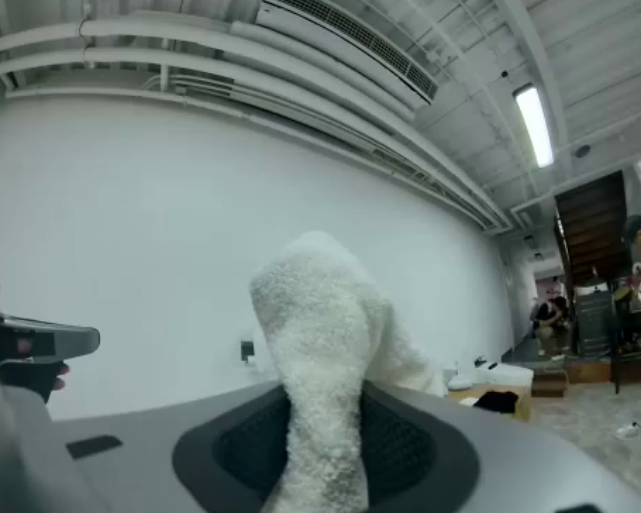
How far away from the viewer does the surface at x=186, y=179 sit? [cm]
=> about 101.2 centimeters
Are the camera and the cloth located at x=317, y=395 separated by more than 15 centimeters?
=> no
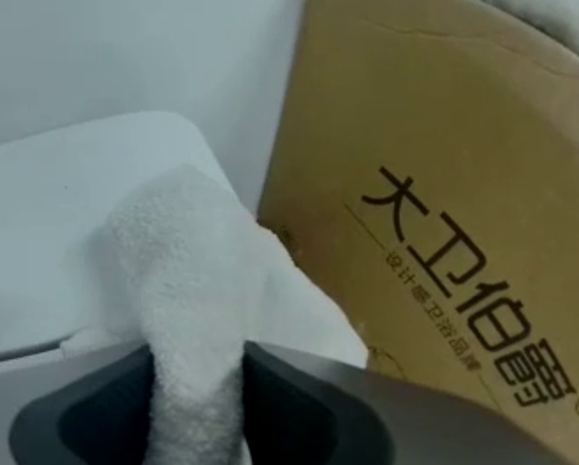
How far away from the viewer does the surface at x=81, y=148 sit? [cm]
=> about 16.0 centimeters
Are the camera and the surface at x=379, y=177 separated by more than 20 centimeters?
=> yes
